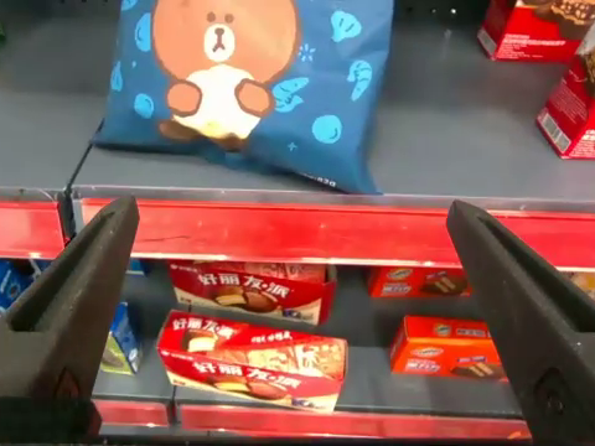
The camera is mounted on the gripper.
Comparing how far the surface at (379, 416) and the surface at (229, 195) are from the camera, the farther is the surface at (379, 416).
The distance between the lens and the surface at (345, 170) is 23.1cm.
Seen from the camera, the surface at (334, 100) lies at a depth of 21.7cm.
